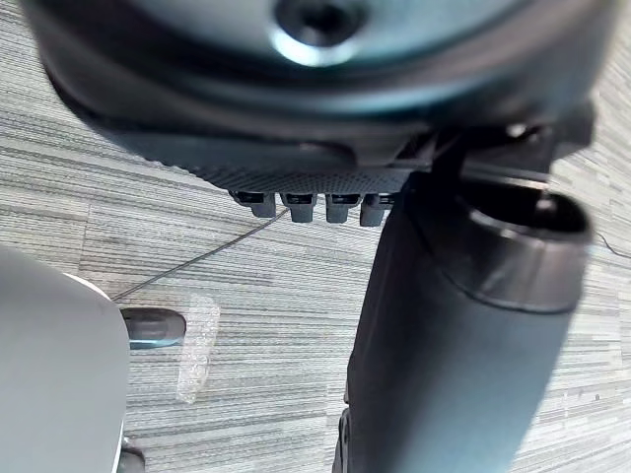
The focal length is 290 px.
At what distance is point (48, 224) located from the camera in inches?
17.60

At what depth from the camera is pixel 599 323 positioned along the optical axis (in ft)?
3.663

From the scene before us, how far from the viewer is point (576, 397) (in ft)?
3.338

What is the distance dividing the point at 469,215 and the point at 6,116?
67.1 cm

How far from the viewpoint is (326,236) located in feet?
2.103

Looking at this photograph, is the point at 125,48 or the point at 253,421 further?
the point at 253,421

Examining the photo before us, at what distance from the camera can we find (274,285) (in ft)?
1.914

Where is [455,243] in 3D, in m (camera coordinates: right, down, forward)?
(0.020, -0.001, 0.045)

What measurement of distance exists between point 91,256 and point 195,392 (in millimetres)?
284

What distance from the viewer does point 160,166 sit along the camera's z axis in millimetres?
509

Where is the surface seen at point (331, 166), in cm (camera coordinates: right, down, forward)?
(0.1, -1.8, 6.1)

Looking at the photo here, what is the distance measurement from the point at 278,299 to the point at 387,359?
547 millimetres

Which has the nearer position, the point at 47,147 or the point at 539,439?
the point at 47,147

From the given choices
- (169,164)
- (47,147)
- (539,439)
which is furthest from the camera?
(539,439)

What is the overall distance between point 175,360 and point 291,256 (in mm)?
274

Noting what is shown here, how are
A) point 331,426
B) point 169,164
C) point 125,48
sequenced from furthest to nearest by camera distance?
point 331,426
point 169,164
point 125,48

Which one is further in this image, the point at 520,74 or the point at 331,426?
the point at 331,426

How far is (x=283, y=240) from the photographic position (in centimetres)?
59.5

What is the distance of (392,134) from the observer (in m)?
0.052

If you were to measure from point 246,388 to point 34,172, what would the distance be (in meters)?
0.492

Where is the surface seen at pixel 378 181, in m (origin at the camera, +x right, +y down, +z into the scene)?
(0.012, -0.017, 0.068)

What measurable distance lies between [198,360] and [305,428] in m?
0.256

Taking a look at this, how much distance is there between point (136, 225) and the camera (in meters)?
0.491
